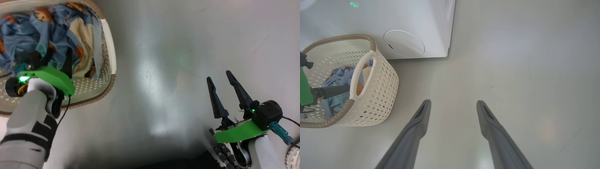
How far from the grey floor at pixel (510, 70) is the basket at pixel (379, 99)?
(A) 34.4 centimeters
(B) 71.6 centimeters
A
What's the distance from my viewpoint to the washing machine at pixel (431, 23)?
(A) 37.0 centimeters
(B) 24.1 centimeters
B
In this picture, how far from the camera is the grey floor at pixel (510, 70)?
(A) 16.1 centimeters
(B) 8.3 centimeters
(C) 60.6 centimeters
(D) 31.3 centimeters
D
Report the point-to-point distance between the spot at pixel (507, 48) and the washing machine at pixel (431, 23).
(A) 16.1 centimeters
(B) 23.5 centimeters
B
